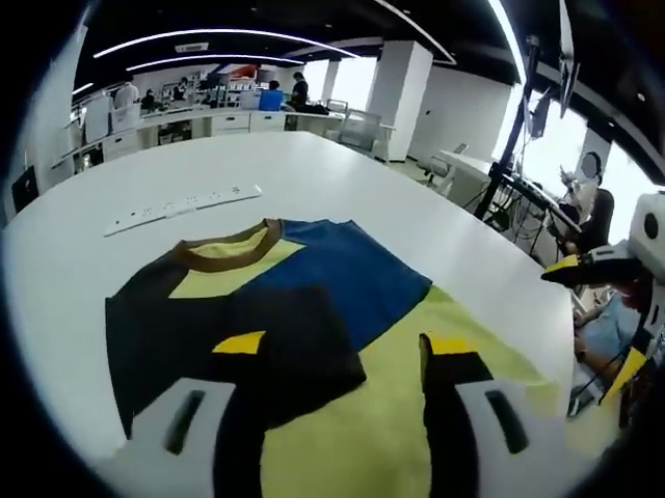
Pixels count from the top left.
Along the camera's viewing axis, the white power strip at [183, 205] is 0.9 feet out.
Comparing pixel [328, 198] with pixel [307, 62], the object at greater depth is pixel [307, 62].
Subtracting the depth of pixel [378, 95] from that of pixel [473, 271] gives -10.6 feet.
